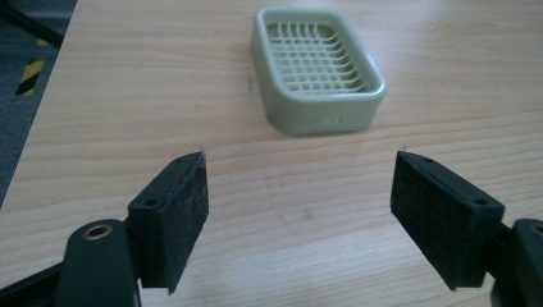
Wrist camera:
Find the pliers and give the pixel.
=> not in the image
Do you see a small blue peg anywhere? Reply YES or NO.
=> NO
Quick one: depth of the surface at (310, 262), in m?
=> 0.152
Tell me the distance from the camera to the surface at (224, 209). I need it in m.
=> 0.164
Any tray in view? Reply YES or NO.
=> YES
